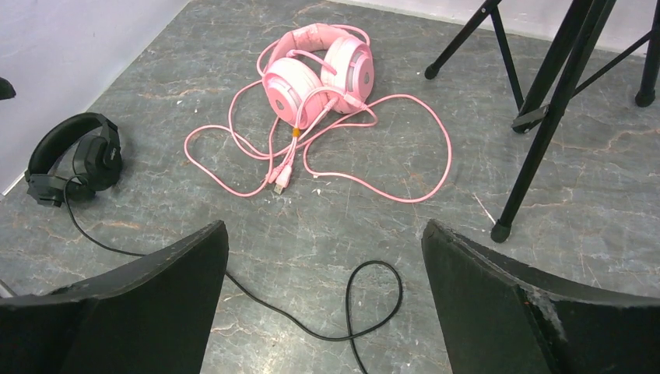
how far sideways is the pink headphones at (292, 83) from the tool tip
0.046 meters to the left
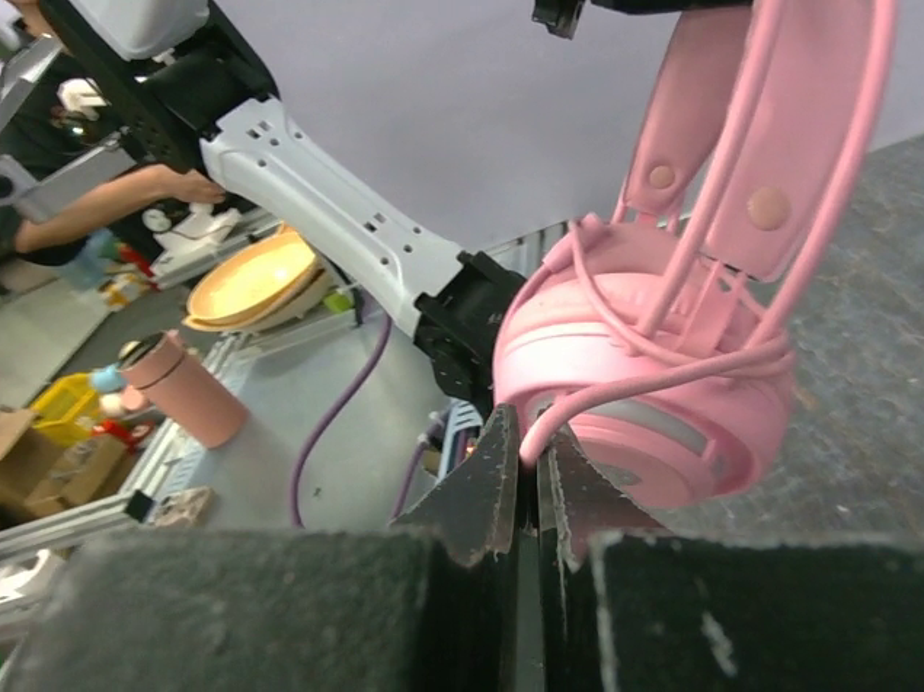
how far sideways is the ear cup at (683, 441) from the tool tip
0.047 meters to the right
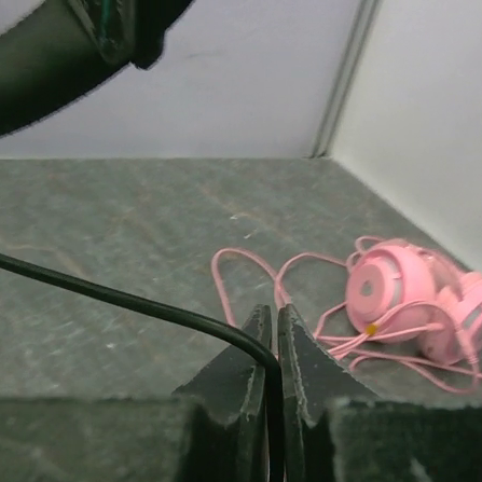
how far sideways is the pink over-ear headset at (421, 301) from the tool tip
0.136 meters to the right
